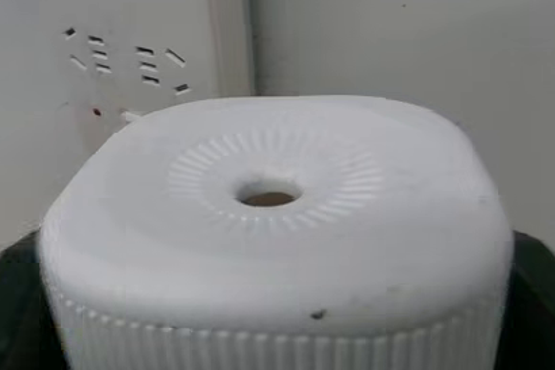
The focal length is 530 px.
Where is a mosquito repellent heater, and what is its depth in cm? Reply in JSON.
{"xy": [276, 270], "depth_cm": 5.6}
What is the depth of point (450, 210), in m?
0.064
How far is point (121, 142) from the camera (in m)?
0.084
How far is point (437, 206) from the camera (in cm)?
6.5
